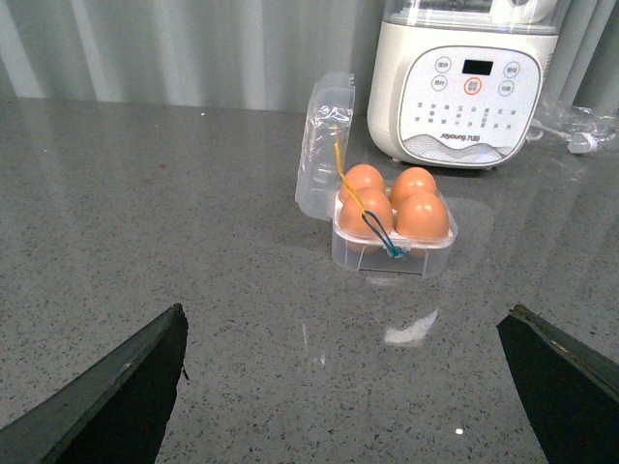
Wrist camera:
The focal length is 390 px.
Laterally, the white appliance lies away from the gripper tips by 158 mm right.
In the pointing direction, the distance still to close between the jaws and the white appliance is 379 mm.
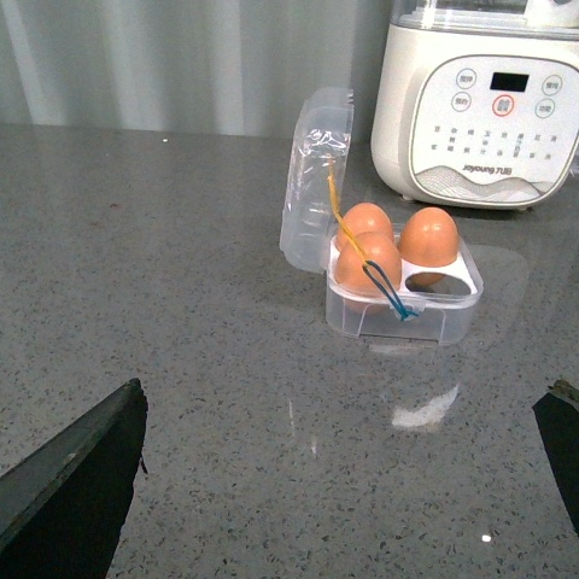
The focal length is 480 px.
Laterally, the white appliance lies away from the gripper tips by 157 mm right.
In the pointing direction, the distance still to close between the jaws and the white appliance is 378 mm.
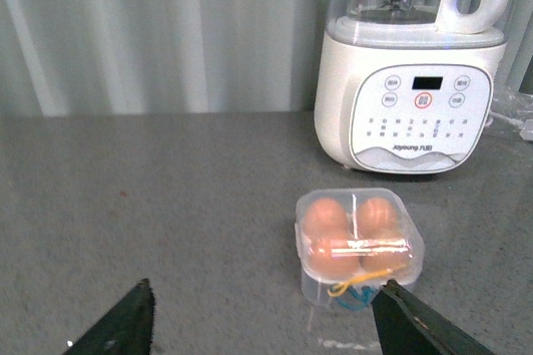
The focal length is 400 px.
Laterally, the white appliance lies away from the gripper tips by 191 mm right.
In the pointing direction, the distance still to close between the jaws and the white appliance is 375 mm.
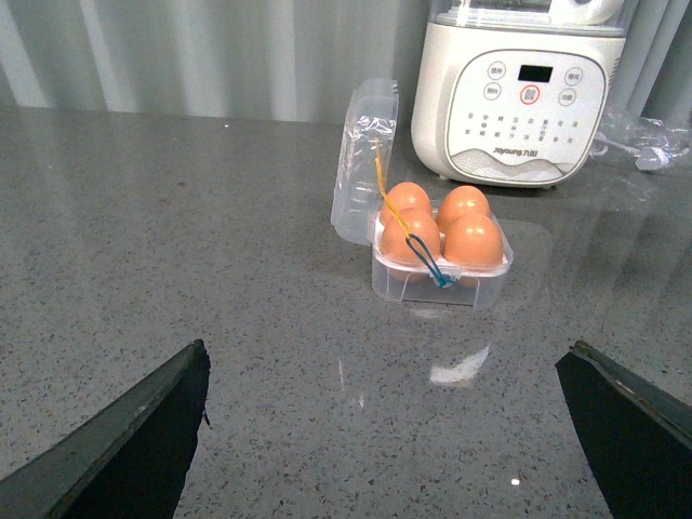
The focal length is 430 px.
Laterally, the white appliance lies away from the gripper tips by 158 mm right.
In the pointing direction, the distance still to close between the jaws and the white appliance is 379 mm.
